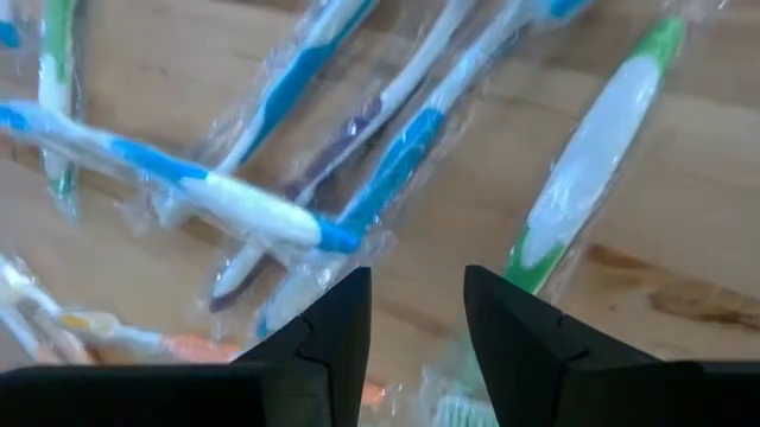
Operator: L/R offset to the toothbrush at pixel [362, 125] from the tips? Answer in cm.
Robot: The lateral move that lines the hand up with the toothbrush at pixel [362, 125] is 1.9 cm left.
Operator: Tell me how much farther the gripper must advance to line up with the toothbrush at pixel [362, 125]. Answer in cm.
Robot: Projected onto the approach axis, the distance from the fingertips to the toothbrush at pixel [362, 125] comes to 3.4 cm.
